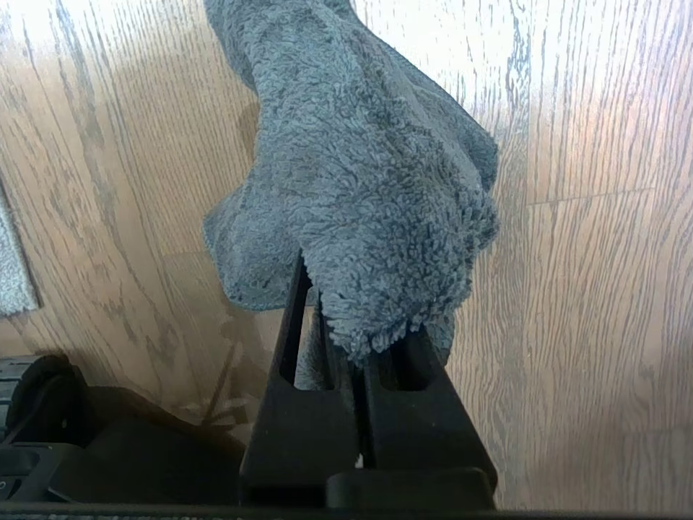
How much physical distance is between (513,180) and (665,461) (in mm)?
458

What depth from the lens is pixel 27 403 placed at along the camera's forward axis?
42.3 centimetres

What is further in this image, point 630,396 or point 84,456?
point 630,396

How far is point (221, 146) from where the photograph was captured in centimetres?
43.6

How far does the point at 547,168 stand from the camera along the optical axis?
0.474 meters

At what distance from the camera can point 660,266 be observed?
0.530 meters

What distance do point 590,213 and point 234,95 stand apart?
377 mm

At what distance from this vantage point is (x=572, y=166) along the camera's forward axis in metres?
0.476

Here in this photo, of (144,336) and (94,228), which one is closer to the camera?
(94,228)

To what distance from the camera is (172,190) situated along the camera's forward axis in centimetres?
44.7

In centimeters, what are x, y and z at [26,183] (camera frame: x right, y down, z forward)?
(-32.4, -7.8, 43.0)

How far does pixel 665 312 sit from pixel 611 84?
0.891 ft

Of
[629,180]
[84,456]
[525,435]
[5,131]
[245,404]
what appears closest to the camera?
[84,456]

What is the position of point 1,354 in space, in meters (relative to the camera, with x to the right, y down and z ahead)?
(-0.409, 0.112, 0.500)

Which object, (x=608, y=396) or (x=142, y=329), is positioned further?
(x=608, y=396)

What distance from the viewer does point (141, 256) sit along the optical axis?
46.9 cm

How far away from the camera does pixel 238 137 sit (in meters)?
0.434

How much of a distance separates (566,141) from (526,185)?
0.054 metres

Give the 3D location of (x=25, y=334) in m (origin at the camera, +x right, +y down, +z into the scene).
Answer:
(-0.371, 0.086, 0.492)

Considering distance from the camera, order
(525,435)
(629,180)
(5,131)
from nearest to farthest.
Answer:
(5,131) < (629,180) < (525,435)

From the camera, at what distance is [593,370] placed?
0.575m

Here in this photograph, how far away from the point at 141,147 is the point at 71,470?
29.4 cm

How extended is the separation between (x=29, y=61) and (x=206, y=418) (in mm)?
427
